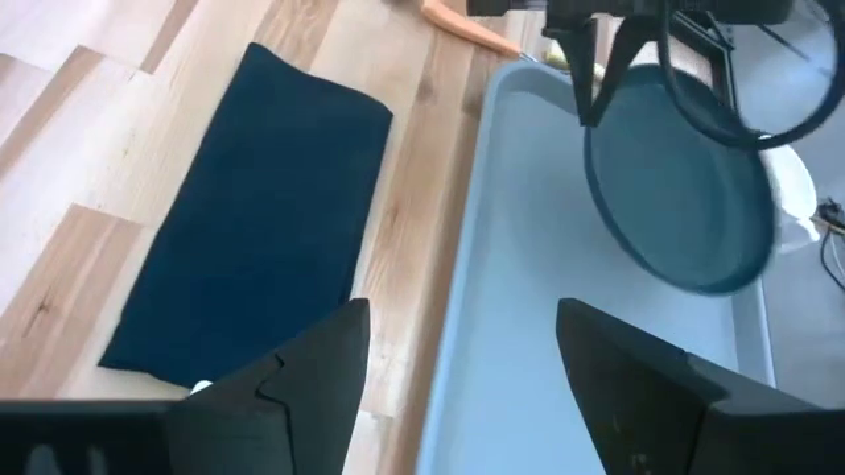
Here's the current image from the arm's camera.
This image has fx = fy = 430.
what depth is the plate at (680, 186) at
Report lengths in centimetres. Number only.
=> 35
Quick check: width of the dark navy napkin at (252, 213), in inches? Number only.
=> 5
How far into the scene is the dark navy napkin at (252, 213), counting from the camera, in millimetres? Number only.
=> 280
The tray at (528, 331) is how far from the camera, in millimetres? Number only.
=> 342
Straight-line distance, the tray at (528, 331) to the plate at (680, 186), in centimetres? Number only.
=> 17
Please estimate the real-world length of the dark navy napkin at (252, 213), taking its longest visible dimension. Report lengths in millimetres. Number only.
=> 229
